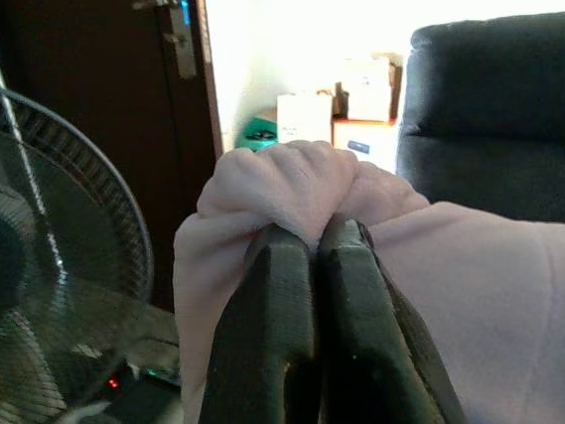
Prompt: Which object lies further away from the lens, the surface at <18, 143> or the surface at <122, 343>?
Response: the surface at <122, 343>

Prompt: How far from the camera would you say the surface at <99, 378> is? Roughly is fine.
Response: approx. 39 centimetres

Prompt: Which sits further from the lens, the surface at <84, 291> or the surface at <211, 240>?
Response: the surface at <84, 291>

